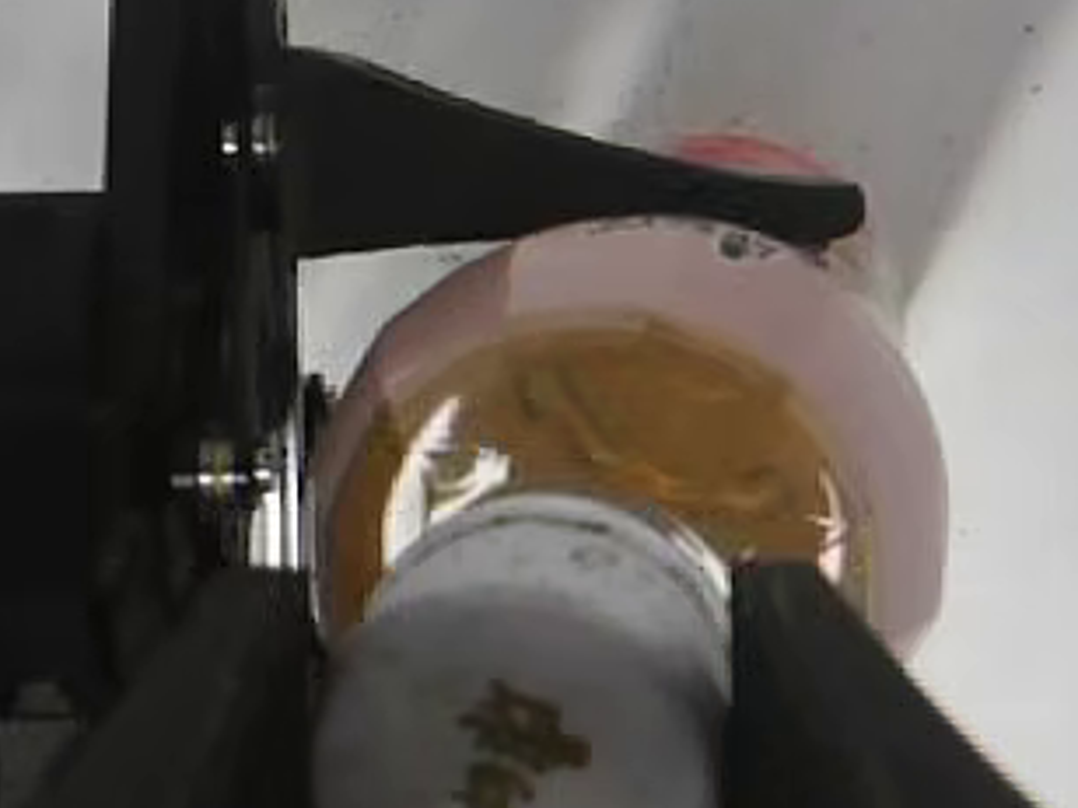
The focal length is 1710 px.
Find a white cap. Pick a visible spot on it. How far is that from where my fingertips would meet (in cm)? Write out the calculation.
Where the fingertips would meet: at (527, 694), depth ≈ 12.1 cm
White cap: at (516, 767), depth ≈ 10.4 cm
Ahead = object depth − fingertip depth = 10.4 − 12.1 = -1.7 cm
Right of the fingertips ≈ -0.1 cm
Down from the fingertips ≈ 0.1 cm
Straight-line distance = √(ahead² + right² + down²) = √((-1.7)² + (-0.1)² + 0.1²) = 1.7 cm
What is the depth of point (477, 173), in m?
0.189
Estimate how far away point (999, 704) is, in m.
0.329
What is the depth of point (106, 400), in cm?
17.2
